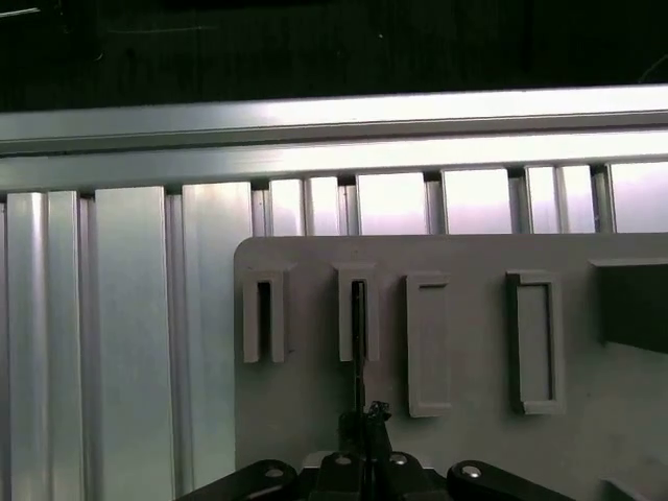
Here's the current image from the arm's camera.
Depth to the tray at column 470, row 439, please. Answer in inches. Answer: That's 7.0 in.
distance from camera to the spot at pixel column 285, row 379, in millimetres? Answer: It's 178 mm away.
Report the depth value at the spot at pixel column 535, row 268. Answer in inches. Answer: It's 7.2 in away.
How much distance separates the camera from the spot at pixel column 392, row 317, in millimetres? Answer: Its depth is about 180 mm.
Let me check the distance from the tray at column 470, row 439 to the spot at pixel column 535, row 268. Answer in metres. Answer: Approximately 0.080 m.
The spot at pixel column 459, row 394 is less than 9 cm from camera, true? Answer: No
